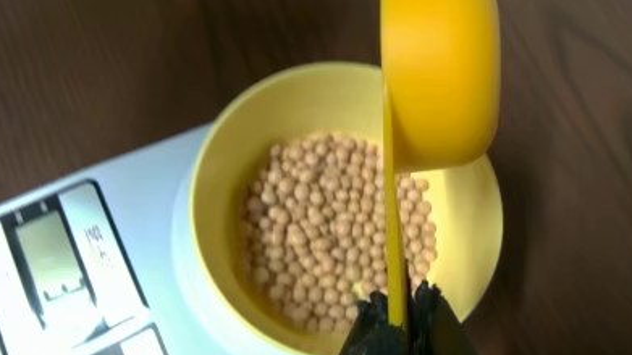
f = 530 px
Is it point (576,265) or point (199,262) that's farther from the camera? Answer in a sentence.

Point (576,265), it's more distant.

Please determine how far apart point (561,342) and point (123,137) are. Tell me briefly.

Close to 0.258 m.

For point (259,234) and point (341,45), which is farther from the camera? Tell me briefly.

Point (341,45).

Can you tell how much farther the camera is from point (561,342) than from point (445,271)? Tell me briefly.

0.049 m, approximately.

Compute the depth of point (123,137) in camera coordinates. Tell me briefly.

Somewhere near 0.290 m.

